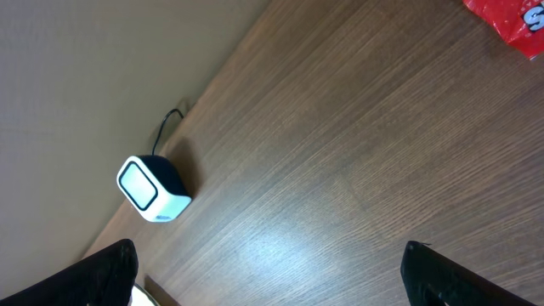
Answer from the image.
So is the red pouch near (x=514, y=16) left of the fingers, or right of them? Right
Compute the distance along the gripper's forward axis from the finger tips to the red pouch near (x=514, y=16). 21.7 cm
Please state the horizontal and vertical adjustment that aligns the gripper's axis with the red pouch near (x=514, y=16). 22.9 cm to the right and 8.0 cm up
